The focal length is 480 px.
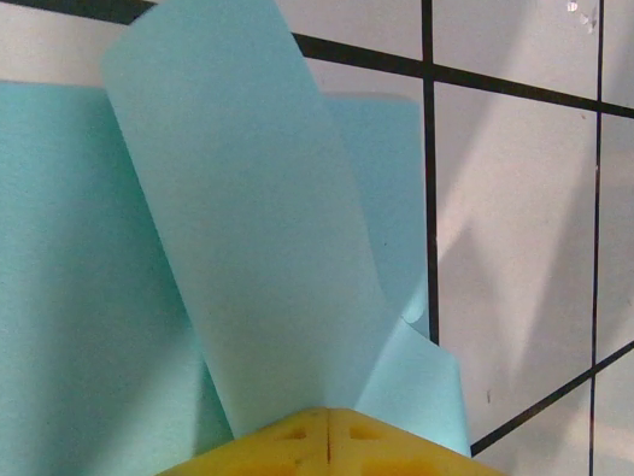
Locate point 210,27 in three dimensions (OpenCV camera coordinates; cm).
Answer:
(-1.6, -3.2, 7.4)

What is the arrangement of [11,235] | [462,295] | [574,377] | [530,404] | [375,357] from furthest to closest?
[574,377] > [530,404] > [462,295] > [375,357] > [11,235]

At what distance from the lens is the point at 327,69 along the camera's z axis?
0.093 metres

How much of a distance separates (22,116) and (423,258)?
85mm

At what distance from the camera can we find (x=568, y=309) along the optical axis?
166 millimetres

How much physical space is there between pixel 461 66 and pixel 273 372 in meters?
0.088

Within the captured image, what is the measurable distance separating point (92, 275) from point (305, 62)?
0.052m

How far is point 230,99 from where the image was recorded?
0.075 m

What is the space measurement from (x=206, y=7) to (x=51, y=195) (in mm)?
37

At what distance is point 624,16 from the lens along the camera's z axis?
0.613 feet

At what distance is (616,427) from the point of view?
20.4 centimetres

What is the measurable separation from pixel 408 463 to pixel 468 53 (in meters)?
0.099

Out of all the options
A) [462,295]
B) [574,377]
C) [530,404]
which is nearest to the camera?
[462,295]

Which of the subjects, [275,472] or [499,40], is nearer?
[275,472]

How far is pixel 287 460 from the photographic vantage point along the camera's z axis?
2.75 inches

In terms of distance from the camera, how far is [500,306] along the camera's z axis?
13.7 centimetres

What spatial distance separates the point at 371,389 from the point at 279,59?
0.066m

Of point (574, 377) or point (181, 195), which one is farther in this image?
point (574, 377)

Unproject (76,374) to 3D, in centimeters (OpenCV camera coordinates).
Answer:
(-3.4, 1.9, 6.6)

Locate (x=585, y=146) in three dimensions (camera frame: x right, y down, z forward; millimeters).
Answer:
(94, -32, 169)

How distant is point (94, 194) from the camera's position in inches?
2.63

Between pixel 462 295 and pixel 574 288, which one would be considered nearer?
pixel 462 295

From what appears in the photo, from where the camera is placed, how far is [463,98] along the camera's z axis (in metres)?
0.121
